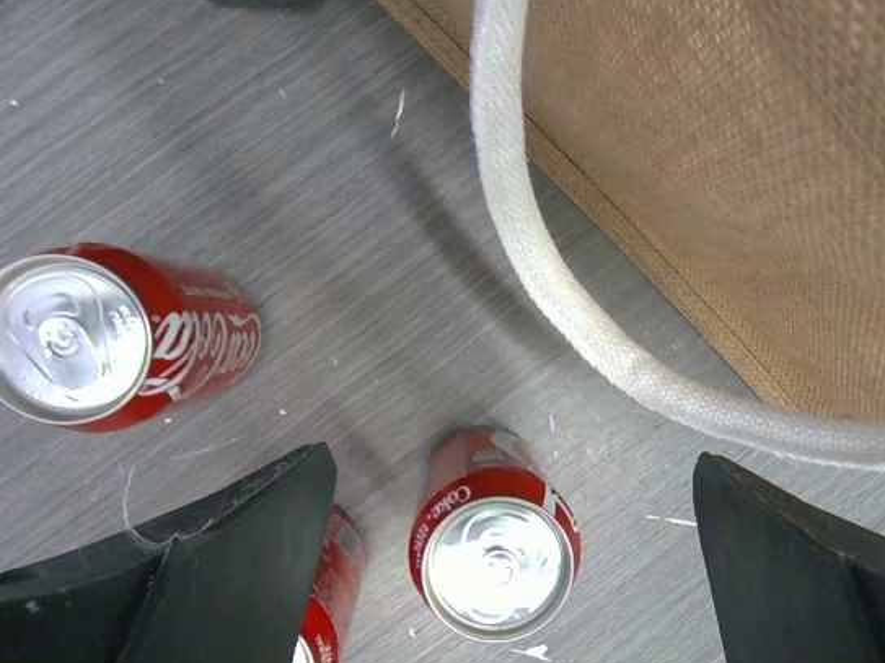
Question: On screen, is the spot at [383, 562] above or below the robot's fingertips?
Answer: The spot at [383, 562] appears below the robot's fingertips in the photo.

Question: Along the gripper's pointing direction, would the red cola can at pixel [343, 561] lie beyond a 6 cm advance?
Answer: no

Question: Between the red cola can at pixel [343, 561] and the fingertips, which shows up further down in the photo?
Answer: The red cola can at pixel [343, 561] is further down in the photo.

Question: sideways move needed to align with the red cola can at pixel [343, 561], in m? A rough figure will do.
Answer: Just about 0.08 m left.

